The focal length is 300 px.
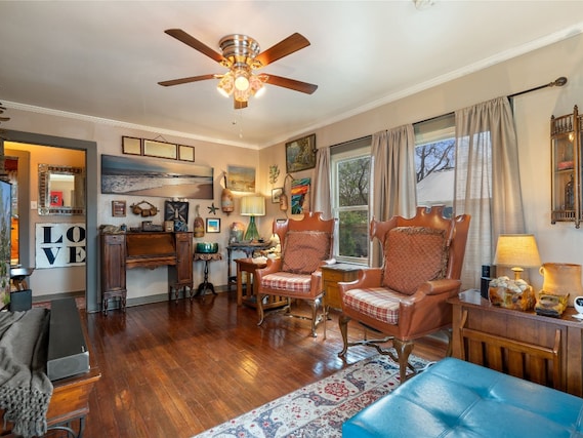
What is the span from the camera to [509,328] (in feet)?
6.13

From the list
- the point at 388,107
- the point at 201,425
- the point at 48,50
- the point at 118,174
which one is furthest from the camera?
the point at 118,174

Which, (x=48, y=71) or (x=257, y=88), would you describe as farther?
(x=48, y=71)

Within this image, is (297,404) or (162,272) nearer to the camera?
(297,404)

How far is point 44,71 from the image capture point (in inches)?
113

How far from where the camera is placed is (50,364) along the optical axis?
1296 millimetres

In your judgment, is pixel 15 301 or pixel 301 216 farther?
pixel 301 216

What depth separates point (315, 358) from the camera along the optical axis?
262 centimetres

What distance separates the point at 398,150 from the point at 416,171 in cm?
31

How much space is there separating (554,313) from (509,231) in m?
0.94

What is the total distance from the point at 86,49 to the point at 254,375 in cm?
296

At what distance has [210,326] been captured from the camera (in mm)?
3439

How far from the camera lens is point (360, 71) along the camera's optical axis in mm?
2907

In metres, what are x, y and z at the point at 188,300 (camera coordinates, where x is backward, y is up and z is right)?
(-4.68, -1.25, -1.59)

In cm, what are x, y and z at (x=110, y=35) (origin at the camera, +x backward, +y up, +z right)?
(-233, 140, -139)

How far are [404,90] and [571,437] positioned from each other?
123 inches

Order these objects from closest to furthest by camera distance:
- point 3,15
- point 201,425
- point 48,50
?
point 201,425 < point 3,15 < point 48,50

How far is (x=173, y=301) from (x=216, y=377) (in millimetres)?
2646

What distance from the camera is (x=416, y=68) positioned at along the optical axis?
2.84 metres

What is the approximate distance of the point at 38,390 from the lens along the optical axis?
47.3 inches

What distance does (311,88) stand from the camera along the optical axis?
2.43 meters

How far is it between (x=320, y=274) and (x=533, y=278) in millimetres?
1839

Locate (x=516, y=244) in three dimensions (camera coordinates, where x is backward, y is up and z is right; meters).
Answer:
(-2.08, -0.18, 1.56)
